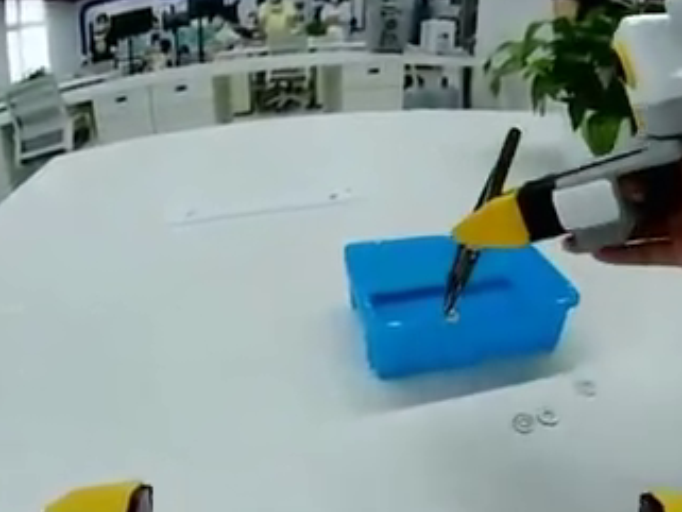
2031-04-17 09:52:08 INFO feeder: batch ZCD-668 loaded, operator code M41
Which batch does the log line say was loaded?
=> The log line says batch ZCD-668 was loaded.
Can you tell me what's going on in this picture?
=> A yellow-tipped gripper holds a dark, slender tool over an open plastic bin on a white table, with a few small metal rings nearby and an office in the background.
Estimate the camera's range to the surface at <519, 196>. Report lengths in centimeters. Reply in plain English.
=> The range from the camera to the surface at <519, 196> is 20.9 centimeters.
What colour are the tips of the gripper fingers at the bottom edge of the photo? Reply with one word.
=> Yellow
Depth of the spot at <568, 69> minus depth of the surface at <449, 398>? Report lengths in centimeters. Reply in plain English.
=> Along the optical axis, the spot at <568, 69> is offset behind the surface at <449, 398> by 28.7 centimeters.
What's the distance from my viewpoint to the surface at <440, 217>? Report lengths in centimeters. Reply in plain English.
=> As far as I can tell, the surface at <440, 217> is 55.2 centimeters from the camera.
depth of the surface at <564, 336>
Report lengths in centimeters. Reply in plain English.
=> From the viewpoint of this photo, the surface at <564, 336> is 34.4 centimeters away.
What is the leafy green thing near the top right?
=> A leafy plant
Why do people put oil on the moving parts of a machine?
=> Oil reduces friction and wear so the parts move smoothly and last longer.
